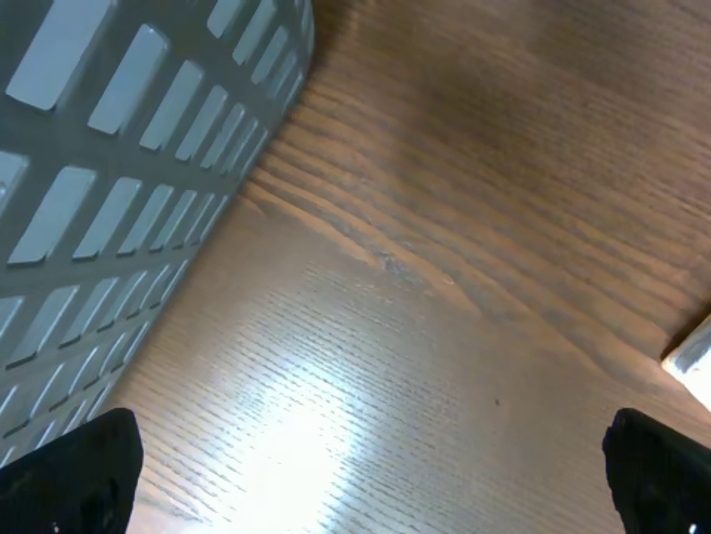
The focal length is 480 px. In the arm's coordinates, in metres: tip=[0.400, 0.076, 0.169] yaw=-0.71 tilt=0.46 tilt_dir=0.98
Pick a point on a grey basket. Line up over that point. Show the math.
Grey basket: pixel (89, 110)
Spot straight below the gripper: (384, 327)
Offset right in the picture ≈ -0.068 m
Offset up in the picture ≈ 0.070 m
Picture right, in the arm's axes = (cos(yaw), sin(yaw)) = (cos(-0.71), sin(-0.71)) = (0.758, -0.652)
Picture up, in the arm's axes = (-sin(yaw), cos(yaw)) = (0.652, 0.758)
Move = offset right * picture right + offset up * picture up = -0.068 * (0.758, -0.652) + 0.070 * (0.652, 0.758) = (-0.006, 0.097) m
New position = tip + move = (0.400, 0.076) + (-0.006, 0.097) = (0.394, 0.173) m
Length of the move = sqrt((-0.006)^2 + 0.097^2) = 0.097 m
Lined up before moving (within 0.02 m)? 0.097 >= 0.02, so no
